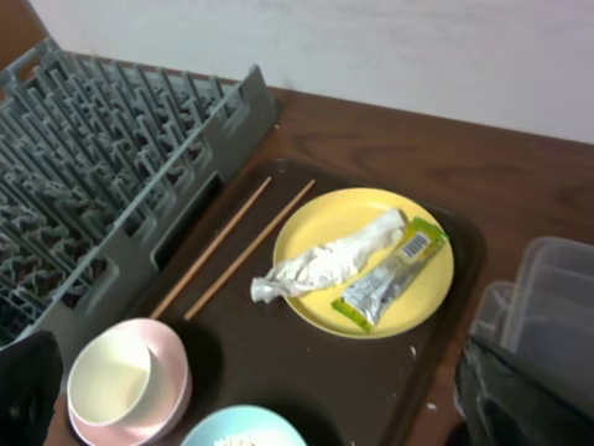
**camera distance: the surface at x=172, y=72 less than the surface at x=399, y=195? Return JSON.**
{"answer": false}

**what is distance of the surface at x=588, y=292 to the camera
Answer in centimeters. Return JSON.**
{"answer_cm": 35.8}

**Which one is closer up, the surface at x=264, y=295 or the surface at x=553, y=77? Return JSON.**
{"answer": "surface at x=264, y=295"}

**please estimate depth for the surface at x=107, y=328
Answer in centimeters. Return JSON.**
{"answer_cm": 42.8}

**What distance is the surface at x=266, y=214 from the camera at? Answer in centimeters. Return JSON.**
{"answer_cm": 51.4}

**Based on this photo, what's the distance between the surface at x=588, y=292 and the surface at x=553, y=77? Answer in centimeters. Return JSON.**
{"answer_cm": 25.1}

